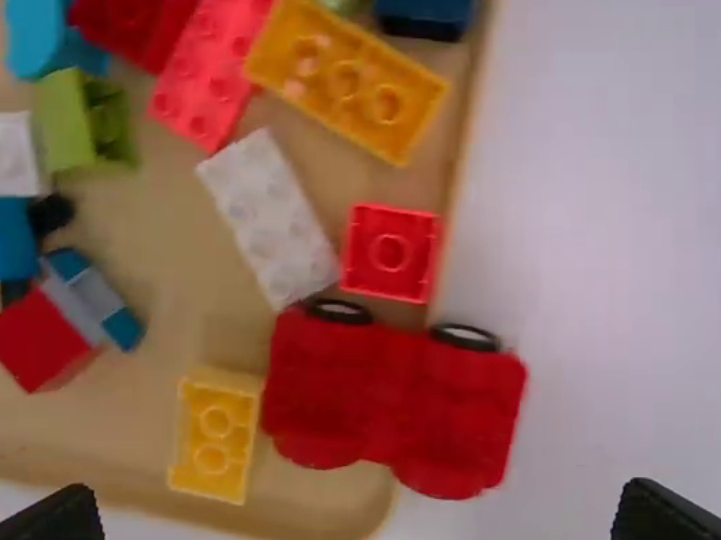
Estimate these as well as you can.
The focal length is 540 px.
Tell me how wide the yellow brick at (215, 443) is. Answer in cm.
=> 3.2 cm.
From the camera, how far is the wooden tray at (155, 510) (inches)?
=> 9.4 in.
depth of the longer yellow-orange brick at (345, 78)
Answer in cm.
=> 18.1 cm.
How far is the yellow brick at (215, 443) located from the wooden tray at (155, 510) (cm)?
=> 5.6 cm.
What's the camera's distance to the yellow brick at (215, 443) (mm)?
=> 212 mm.
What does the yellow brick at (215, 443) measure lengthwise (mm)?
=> 52 mm.
